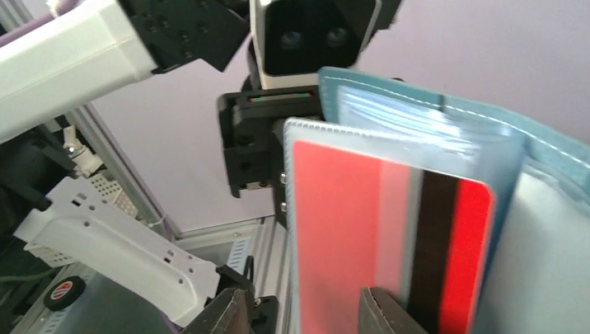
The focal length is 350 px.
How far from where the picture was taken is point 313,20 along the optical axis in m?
0.129

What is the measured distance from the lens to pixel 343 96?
0.123m

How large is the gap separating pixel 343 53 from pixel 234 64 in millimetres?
458

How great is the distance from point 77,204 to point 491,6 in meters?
0.567

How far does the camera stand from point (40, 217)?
312 mm

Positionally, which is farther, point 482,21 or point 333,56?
point 482,21

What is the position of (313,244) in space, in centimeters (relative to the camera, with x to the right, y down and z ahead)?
(0.6, 2.4, 10.9)

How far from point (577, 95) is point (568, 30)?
0.108m

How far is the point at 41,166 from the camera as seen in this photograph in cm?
32.2

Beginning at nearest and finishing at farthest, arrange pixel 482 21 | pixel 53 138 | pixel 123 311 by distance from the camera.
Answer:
pixel 53 138 < pixel 482 21 < pixel 123 311

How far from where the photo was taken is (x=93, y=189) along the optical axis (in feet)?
1.172

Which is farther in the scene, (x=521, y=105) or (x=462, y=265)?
(x=521, y=105)

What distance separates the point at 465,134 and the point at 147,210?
0.764 meters

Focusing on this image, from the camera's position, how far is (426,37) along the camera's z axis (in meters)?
0.523

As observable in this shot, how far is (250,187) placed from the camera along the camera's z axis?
0.670 feet

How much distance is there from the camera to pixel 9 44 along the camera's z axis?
24.8 cm

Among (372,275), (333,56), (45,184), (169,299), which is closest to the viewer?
(372,275)

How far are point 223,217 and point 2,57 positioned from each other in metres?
0.551

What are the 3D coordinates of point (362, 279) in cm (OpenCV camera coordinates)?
(1.9, 3.2, 10.0)

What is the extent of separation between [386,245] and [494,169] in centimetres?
3.3

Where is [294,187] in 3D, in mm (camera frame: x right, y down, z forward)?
(0, 6, 109)

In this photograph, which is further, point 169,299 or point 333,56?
point 169,299

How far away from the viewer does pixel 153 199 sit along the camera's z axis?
0.748 metres
